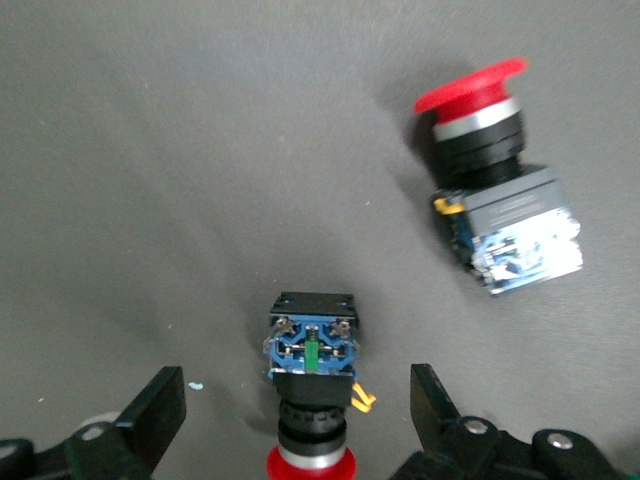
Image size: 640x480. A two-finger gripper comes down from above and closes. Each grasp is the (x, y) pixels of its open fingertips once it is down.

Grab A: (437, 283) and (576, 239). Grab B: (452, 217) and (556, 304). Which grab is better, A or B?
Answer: A

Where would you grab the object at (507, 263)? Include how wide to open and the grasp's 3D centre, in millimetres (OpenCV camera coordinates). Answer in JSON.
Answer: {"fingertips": [[407, 214], [553, 157]], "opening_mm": 60, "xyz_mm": [62, -23, 153]}

